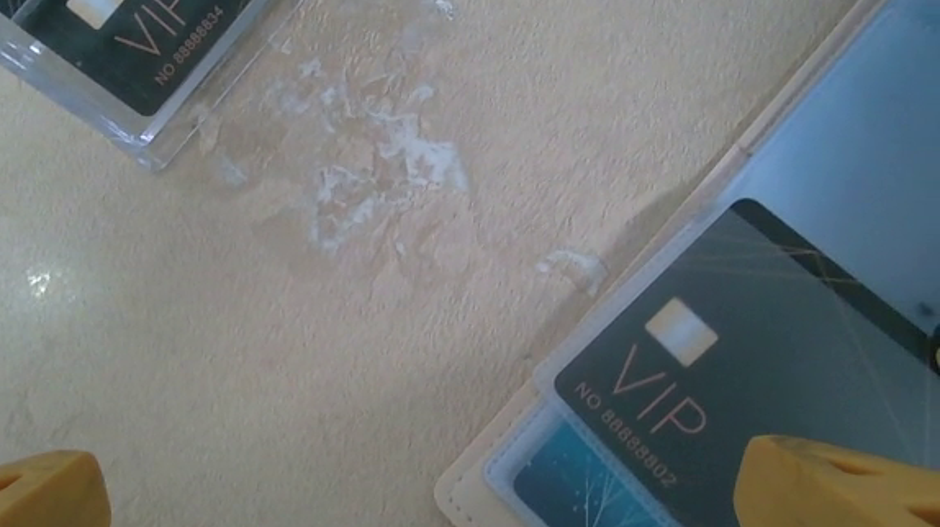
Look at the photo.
What distance along the pointing axis separates the jaws from the teal card at (613, 503) in cm?
Answer: 2.1
How far should I advance the hand so its fingertips are level with the black card at (760, 373) in cm?
Answer: 2.6
Please report the left/right offset of the black card at (760, 373) from the gripper. Report lengths in cm.
Answer: right by 6.4
Please say whether the teal card at (613, 503) lies to the right of the robot's hand.
Answer: yes
In the eye-in-hand camera, how far vertically is the teal card at (613, 503) from the gripper's approach line in cm?
Answer: down by 3.1
